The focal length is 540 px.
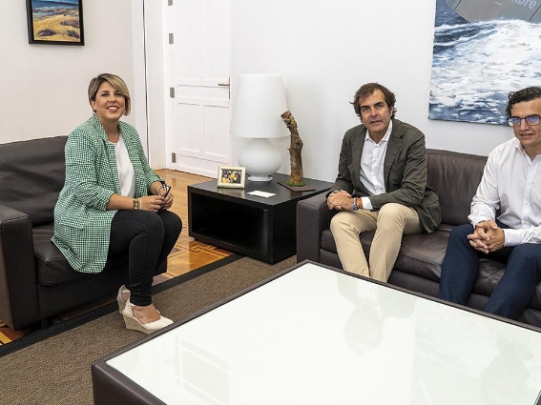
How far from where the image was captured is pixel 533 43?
8.92ft

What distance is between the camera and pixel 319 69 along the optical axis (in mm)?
3605

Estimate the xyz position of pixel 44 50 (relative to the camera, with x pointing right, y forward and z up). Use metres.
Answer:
(-1.99, 4.80, 1.33)

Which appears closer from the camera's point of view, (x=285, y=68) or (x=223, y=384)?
(x=223, y=384)

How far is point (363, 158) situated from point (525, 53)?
970 mm

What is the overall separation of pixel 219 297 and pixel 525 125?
1585 mm

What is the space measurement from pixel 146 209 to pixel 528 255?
156 cm

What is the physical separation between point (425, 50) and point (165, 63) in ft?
10.4

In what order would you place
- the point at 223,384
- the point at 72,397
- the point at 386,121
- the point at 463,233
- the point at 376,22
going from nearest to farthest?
the point at 223,384
the point at 72,397
the point at 463,233
the point at 386,121
the point at 376,22

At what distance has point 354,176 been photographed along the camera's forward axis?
283cm

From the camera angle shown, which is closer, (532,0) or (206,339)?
(206,339)

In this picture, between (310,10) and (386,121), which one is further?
(310,10)

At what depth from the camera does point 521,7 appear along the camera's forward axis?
8.96 ft

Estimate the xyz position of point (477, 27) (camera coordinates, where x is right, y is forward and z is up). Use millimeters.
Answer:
(1097, 2884, 930)

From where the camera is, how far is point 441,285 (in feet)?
7.23

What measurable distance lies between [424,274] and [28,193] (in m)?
1.87

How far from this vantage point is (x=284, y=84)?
381cm

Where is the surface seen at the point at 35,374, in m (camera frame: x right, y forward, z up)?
(-0.86, 2.01, -0.64)

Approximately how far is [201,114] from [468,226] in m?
3.50

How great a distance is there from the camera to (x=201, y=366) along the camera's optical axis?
146cm

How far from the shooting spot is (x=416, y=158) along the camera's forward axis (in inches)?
105

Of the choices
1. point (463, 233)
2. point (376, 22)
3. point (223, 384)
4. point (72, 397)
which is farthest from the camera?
point (376, 22)

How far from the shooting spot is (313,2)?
3.54 m
